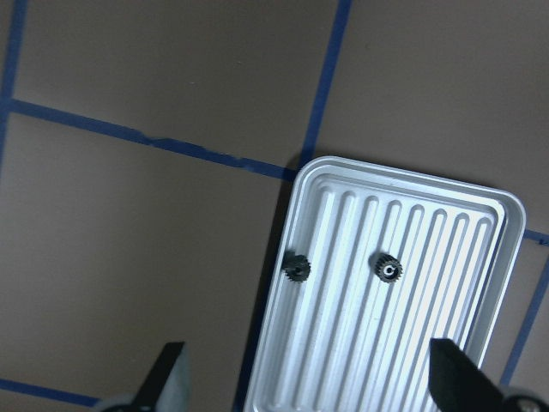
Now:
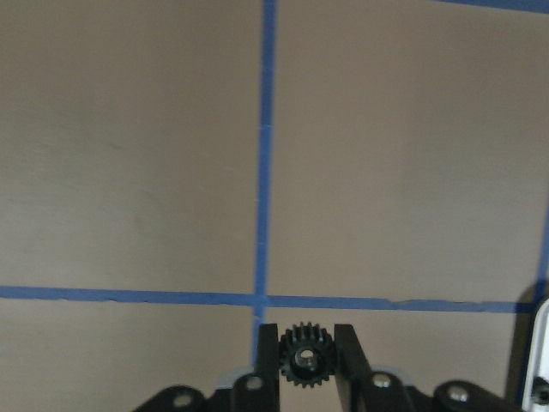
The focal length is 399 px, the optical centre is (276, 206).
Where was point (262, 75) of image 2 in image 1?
out of view
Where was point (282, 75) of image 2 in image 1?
out of view
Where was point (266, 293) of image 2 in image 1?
[13, 96]
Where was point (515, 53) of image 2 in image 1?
out of view
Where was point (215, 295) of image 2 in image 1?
out of view
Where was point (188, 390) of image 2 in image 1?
on the gripper
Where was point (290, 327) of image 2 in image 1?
[36, 139]
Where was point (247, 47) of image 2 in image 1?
out of view
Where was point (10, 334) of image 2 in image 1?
out of view
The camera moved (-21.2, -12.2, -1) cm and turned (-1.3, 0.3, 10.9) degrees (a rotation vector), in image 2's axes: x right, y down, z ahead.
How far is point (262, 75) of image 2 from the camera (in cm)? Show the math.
Same point in image 1: out of view, so can't triangulate
Estimated depth ~ 28.7 cm
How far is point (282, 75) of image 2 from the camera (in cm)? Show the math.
Same point in image 1: out of view, so can't triangulate
Estimated depth ~ 28.8 cm
